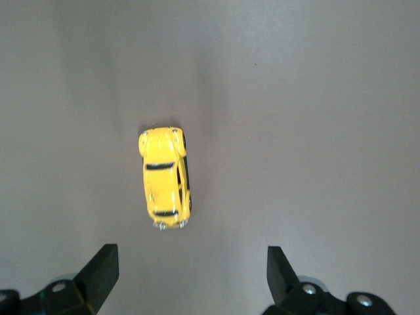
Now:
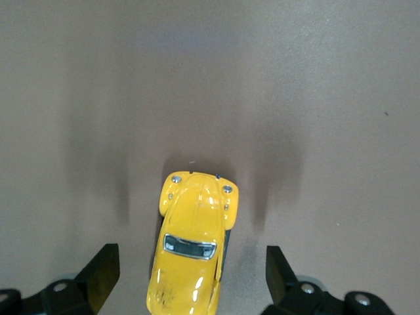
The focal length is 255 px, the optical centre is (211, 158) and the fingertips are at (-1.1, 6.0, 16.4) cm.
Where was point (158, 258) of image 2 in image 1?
[145, 178]
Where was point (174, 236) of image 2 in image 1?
[150, 163]
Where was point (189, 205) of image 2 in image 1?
[154, 145]
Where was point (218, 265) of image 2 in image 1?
[180, 174]
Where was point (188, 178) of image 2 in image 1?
[151, 131]
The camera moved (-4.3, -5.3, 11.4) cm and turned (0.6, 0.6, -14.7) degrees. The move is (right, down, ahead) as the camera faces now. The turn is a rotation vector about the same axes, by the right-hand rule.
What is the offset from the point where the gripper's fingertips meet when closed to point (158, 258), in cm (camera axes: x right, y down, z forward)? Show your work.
In image 1: (145, 178)
Lens distortion: small
Corrected for the turn = (145, 178) rotated by (-0.6, -0.6, 14.7) degrees = (139, 163)
Disparity in y = 163 − 258 = -95 px
Pixels from centre = 163 − 158 = 5 px
Depth = (focal length × move down − pixels from centre × move ahead) / disparity = (255 × (-5.3) − 5 × 11.4) / (-95) = (-1351.5 − 57) / (-95) = -1408.5 / (-95) = 14.8 cm
Right of the camera = (x − centre x) × depth / focal length = (158 − 211) × 14.8 / 255 = -3.1 cm
Down from the camera = (y − centre y) × depth / focal length = (258 − 158) × 14.8 / 255 = 5.8 cm
Offset = (right, down, depth) − fingertips = (-3.1, 5.8, 14.8) − (-1.1, 6.0, 16.4) = (-2.0, -0.2, -1.6) cm
Would the fingertips close on that exact spot? maybe
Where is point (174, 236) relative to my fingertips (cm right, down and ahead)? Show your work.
In image 1: (150, 163)
Lens distortion: small
Corrected for the turn = (150, 163) rotated by (-0.6, -0.6, 14.7) degrees = (148, 150)
Disparity in y = 150 − 236 = -86 px
Pixels from centre = 150 − 158 = -8 px
Depth = (focal length × move down − pixels from centre × move ahead) / disparity = (255 × (-5.3) − (-8) × 11.4) / (-86) = (-1351.5 − (-91.2)) / (-86) = -1260.3 / (-86) = 14.7 cm
Right of the camera = (x − centre x) × depth / focal length = (174 − 211) × 14.7 / 255 = -2.1 cm
Down from the camera = (y − centre y) × depth / focal length = (236 − 158) × 14.7 / 255 = 4.5 cm
Offset = (right, down, depth) − fingertips = (-2.1, 4.5, 14.7) − (-1.1, 6.0, 16.4) = (-1.0, -1.5, -1.7) cm
Would the fingertips close on that exact spot? maybe
